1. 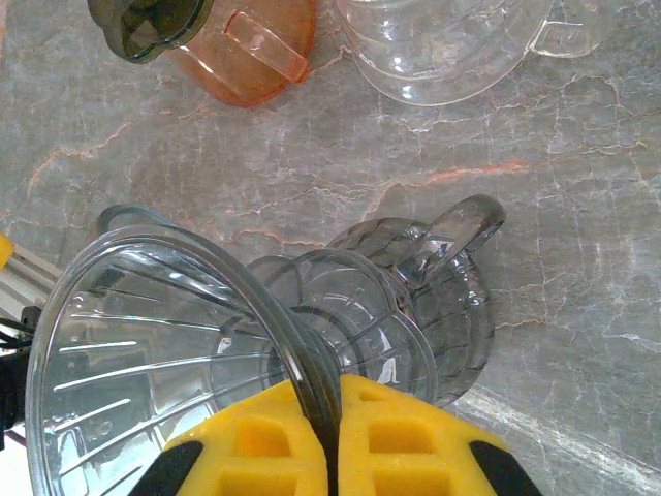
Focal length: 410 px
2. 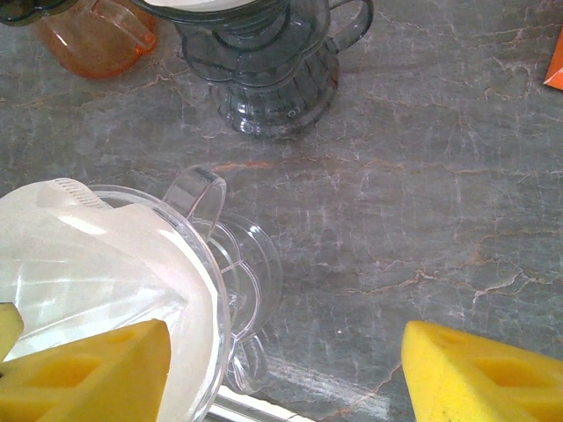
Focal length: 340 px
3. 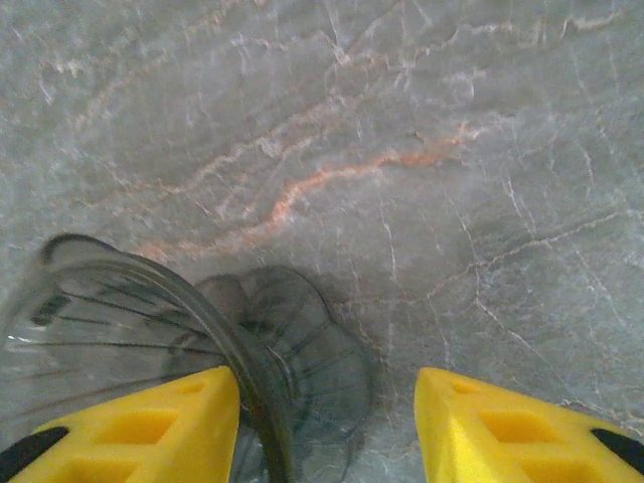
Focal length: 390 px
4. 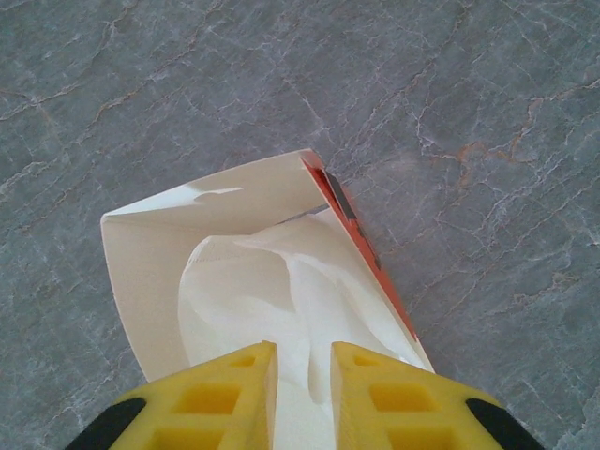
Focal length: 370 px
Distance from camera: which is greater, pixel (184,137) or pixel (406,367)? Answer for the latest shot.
Probably pixel (184,137).

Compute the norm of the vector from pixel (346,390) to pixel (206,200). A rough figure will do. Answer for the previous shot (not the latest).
4 inches

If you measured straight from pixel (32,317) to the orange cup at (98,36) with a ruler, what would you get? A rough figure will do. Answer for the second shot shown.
I get 9 inches.

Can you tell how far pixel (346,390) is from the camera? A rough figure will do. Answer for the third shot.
It's 6 inches away.

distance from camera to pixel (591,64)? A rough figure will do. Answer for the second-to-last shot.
Roughly 5 inches.

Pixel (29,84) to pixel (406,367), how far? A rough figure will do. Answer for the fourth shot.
About 11 inches, straight-line.

